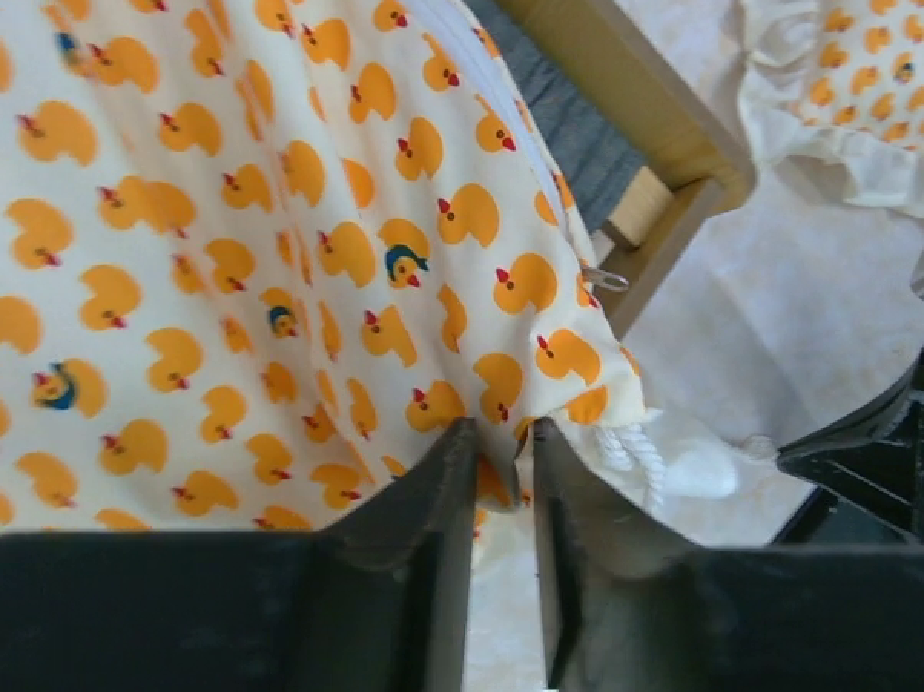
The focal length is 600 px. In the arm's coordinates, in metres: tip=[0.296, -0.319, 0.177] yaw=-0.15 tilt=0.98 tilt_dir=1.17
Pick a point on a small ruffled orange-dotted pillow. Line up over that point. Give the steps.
Small ruffled orange-dotted pillow: at (864, 82)
Going straight down, the gripper lands at: (502, 432)
Gap right in the picture ≈ 0.257 m
Gap up in the picture ≈ 0.187 m
Picture right, in the arm's axes = (cos(yaw), sin(yaw)) = (cos(-0.15), sin(-0.15)) = (0.989, -0.149)
Picture up, in the arm's axes = (-sin(yaw), cos(yaw)) = (0.149, 0.989)
Move = gap right × picture right + gap up × picture up = 0.257 × (0.989, -0.149) + 0.187 × (0.149, 0.989) = (0.282, 0.147) m
Target = tip + move = (0.296, -0.319) + (0.282, 0.147) = (0.578, -0.172) m
Length of the move = √(0.282² + 0.147²) = 0.318 m
Lined up before the move (within 0.02 m)? 0.318 ≥ 0.02, so no
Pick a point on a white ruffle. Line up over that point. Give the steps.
White ruffle: at (898, 178)
Going straight down, the gripper lands at: (502, 432)
Gap right in the picture ≈ 0.321 m
Gap up in the picture ≈ 0.147 m
Picture right, in the arm's axes = (cos(yaw), sin(yaw)) = (cos(-0.15), sin(-0.15)) = (0.989, -0.149)
Picture up, in the arm's axes = (-sin(yaw), cos(yaw)) = (0.149, 0.989)
Move = gap right × picture right + gap up × picture up = 0.321 × (0.989, -0.149) + 0.147 × (0.149, 0.989) = (0.339, 0.098) m
Target = tip + move = (0.296, -0.319) + (0.339, 0.098) = (0.635, -0.221) m
Length of the move = √(0.339² + 0.098²) = 0.353 m
Lined up before the move (within 0.02 m)? 0.353 ≥ 0.02, so no
